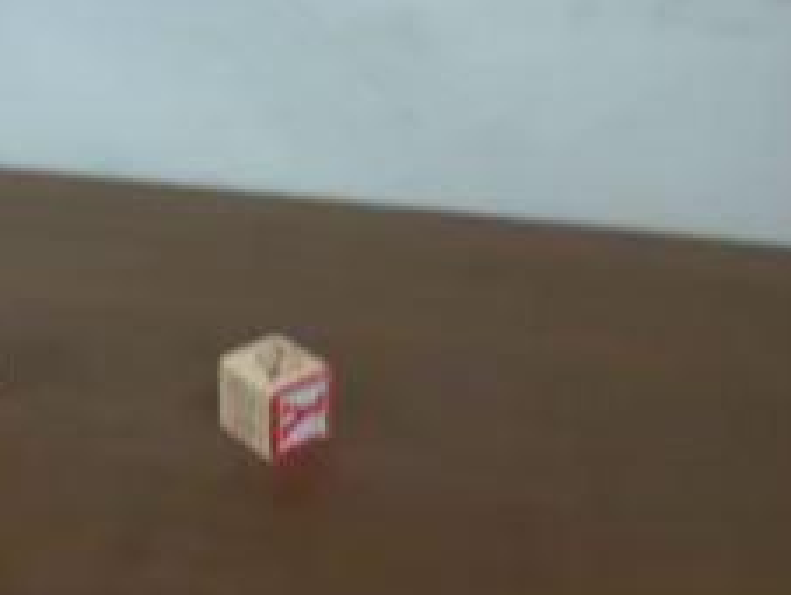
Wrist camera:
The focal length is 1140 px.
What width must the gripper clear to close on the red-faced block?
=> approx. 4.2 centimeters
